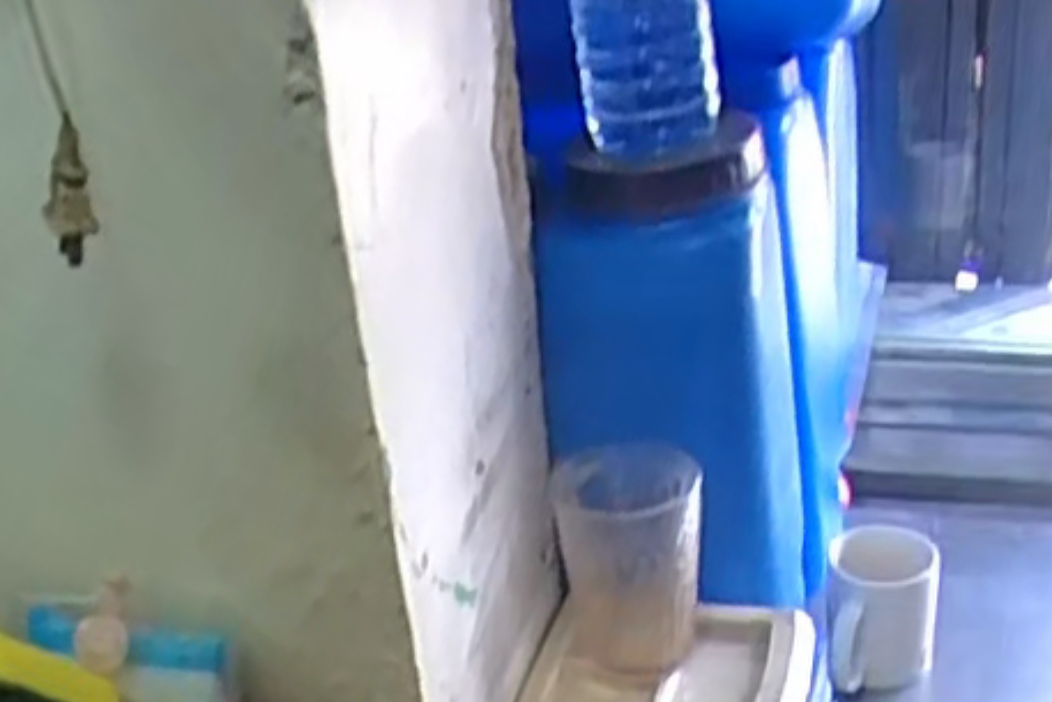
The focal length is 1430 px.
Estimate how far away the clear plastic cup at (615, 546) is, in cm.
87.1
